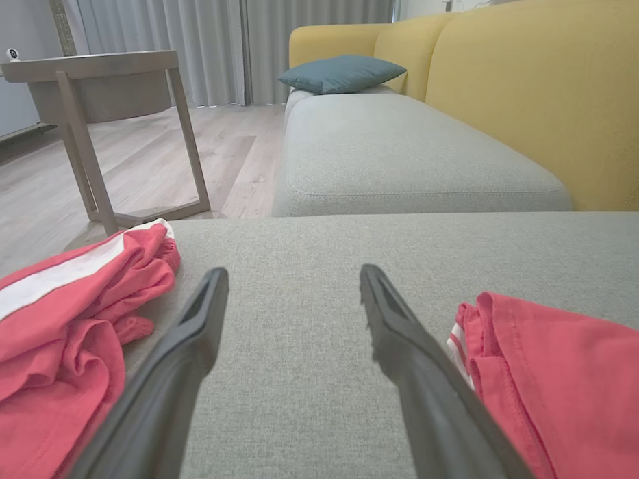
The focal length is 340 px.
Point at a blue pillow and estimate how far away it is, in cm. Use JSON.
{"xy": [341, 72], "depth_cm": 156.1}
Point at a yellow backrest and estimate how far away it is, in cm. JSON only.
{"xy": [593, 88], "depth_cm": 59.8}
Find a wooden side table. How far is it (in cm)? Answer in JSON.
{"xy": [94, 88], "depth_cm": 81.3}
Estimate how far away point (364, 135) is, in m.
0.80
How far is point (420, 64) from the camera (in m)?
1.52
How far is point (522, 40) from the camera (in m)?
0.81
